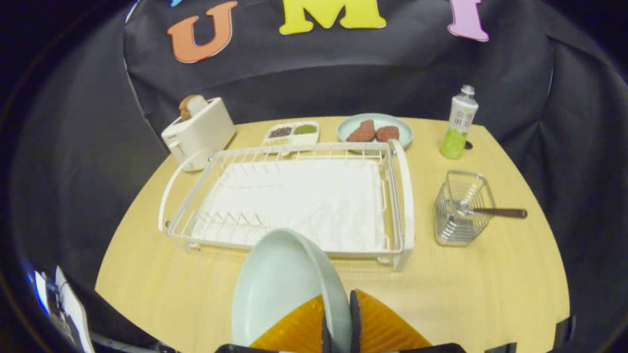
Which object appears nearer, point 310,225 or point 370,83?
point 310,225

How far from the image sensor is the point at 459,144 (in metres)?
0.440

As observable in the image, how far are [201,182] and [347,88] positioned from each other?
0.577m

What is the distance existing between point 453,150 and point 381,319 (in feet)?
1.665

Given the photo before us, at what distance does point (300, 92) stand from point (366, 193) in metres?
0.537

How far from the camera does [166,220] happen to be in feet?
1.477

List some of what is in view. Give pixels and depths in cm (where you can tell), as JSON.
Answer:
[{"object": "basket", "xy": [459, 210], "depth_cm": 26.1}, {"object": "spoon", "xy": [497, 212], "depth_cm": 20.4}, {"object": "plate", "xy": [282, 284]}, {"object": "dish rack", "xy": [289, 194], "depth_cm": 44.0}]

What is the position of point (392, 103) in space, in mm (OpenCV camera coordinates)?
(268, -311, 720)

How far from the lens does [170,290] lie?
0.943 ft

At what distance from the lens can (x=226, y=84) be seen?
0.735 metres

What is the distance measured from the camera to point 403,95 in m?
0.686

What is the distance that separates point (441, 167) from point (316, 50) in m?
0.580

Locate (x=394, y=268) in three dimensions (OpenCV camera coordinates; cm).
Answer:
(11.6, 15.1, 27.8)

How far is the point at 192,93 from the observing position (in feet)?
2.470

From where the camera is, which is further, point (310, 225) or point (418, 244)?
point (310, 225)

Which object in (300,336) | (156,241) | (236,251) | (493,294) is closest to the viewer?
(300,336)

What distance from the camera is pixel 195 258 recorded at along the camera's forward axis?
0.347 metres

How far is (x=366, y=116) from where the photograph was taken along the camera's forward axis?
639mm
